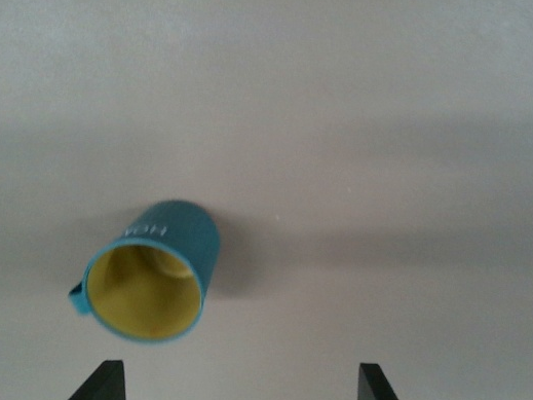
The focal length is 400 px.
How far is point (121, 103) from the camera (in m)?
0.315
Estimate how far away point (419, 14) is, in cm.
28.3
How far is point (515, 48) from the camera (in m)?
0.289
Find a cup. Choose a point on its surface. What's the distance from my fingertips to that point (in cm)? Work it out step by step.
Where the fingertips would meet: at (245, 371), depth ≈ 16.4 cm
Cup: at (144, 284), depth ≈ 34.3 cm
Ahead = object depth - fingertip depth = 34.3 - 16.4 = 17.9 cm
Right of the fingertips ≈ -9.9 cm
Down from the fingertips ≈ -1.0 cm
Straight-line distance = sqrt(ahead^2 + right^2 + down^2) = sqrt(17.9^2 + (-9.9)^2 + (-1.0)^2) = 20.5 cm
